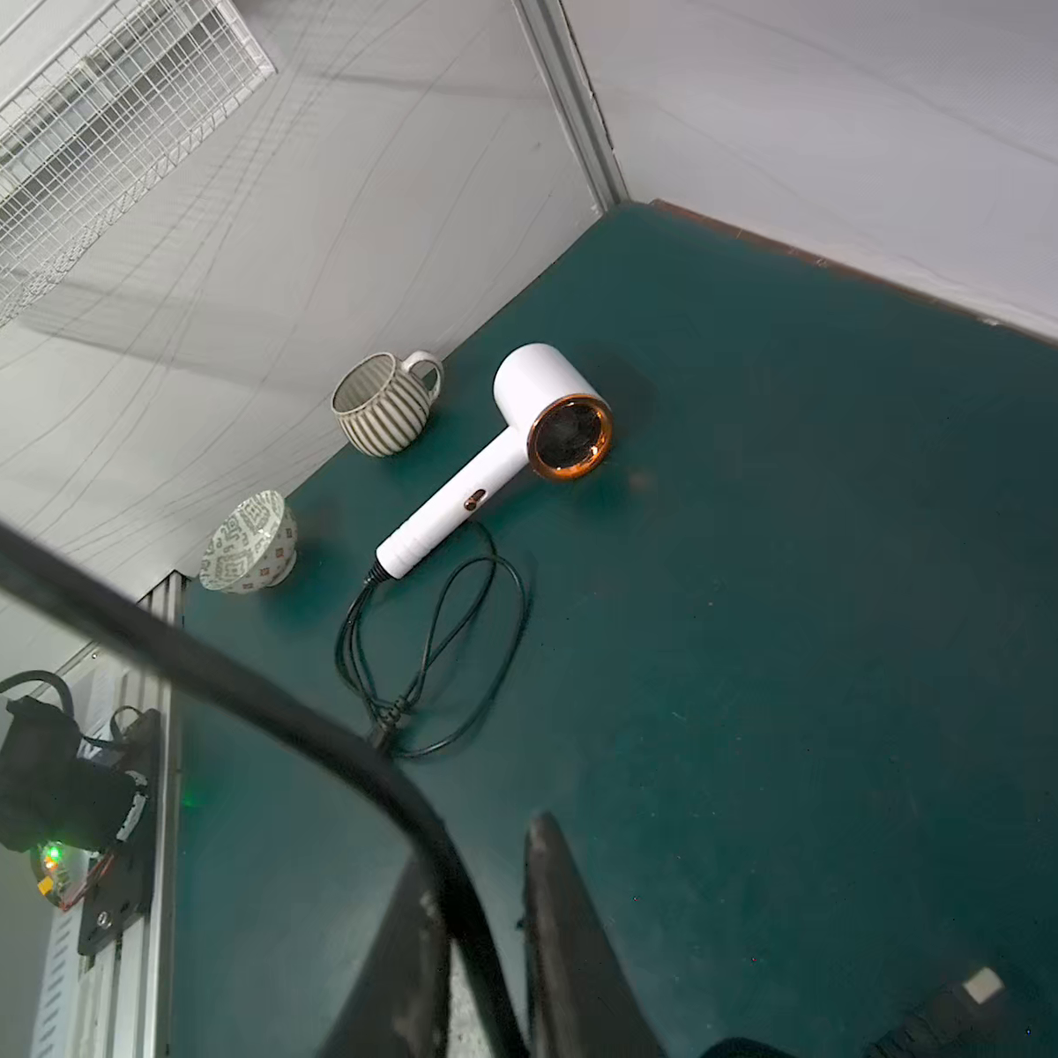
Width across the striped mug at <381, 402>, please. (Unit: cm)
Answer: about 11.0 centimetres
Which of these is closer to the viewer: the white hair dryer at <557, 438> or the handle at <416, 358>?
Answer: the white hair dryer
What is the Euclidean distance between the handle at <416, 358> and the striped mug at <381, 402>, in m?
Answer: about 0.066 metres
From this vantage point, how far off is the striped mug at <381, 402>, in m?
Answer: about 0.643 metres
